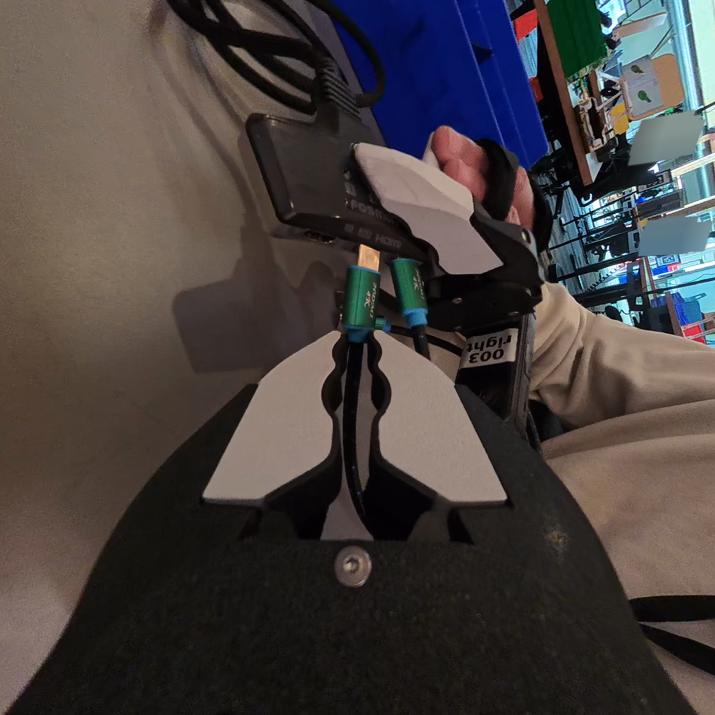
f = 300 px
Q: What's the distance from my viewpoint to the blue bin at (445, 77)?
A: 10.0 inches
Q: What's the distance from my viewpoint to the green HDMI plug at (361, 298)?
A: 5.1 inches
Q: What's the distance from my viewpoint to the black HDMI switch at (305, 181)?
A: 4.2 inches
Q: What's the distance from my viewpoint to the beige table at (97, 193)?
A: 5.6 inches
